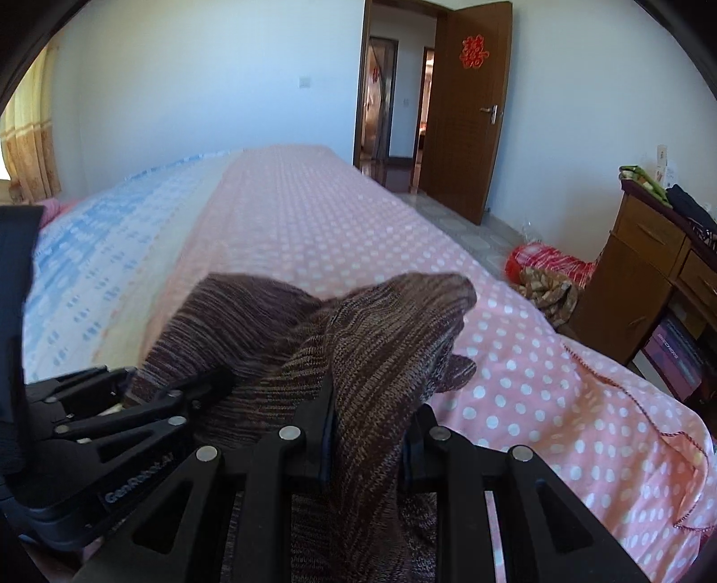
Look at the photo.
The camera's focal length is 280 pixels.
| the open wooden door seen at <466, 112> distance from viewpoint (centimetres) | 170 |
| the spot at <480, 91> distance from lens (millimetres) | 1471 |
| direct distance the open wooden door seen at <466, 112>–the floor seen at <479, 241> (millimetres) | 1110 |
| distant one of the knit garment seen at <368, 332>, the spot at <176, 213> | spot at <176, 213> |
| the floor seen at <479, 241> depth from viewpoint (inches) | 71 |
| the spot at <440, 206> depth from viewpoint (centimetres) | 236 |
